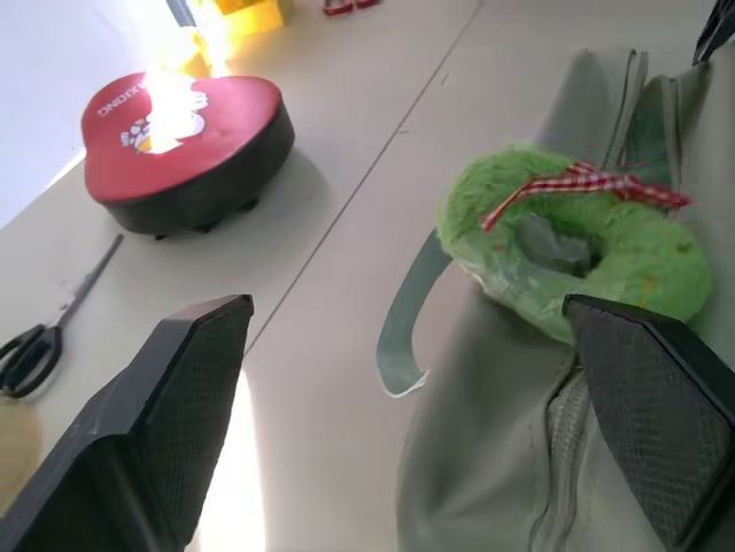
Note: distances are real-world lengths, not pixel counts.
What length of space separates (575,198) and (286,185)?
1.108 ft

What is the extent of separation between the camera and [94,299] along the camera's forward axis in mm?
401

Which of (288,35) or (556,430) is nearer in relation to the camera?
(556,430)

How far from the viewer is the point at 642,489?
0.073 m

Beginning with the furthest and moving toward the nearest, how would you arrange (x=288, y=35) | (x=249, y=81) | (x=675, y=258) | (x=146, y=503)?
(x=288, y=35) → (x=249, y=81) → (x=675, y=258) → (x=146, y=503)

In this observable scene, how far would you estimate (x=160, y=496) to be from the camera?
0.204 ft

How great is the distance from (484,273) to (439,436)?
0.048m

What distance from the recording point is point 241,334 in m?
0.094

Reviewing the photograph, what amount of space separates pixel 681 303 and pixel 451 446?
73mm

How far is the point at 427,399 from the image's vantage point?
12.0 centimetres

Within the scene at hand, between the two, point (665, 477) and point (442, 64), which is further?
point (442, 64)

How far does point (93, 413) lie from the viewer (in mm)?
60

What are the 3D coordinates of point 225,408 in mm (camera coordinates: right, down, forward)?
(-26, 24, 83)

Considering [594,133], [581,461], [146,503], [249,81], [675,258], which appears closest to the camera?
[146,503]

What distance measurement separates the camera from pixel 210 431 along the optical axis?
0.076 meters

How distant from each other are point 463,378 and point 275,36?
0.690 meters

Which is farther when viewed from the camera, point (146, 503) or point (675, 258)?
point (675, 258)

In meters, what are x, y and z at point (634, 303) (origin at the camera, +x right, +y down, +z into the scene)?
(0.071, 0.006, 0.121)

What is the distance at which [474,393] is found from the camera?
0.406 ft

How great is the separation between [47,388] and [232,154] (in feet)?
0.770

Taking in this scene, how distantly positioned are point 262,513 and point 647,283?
0.756ft

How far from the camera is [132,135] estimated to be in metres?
0.431

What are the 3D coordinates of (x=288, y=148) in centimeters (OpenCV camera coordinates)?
(-7.3, -12.2, 42.4)
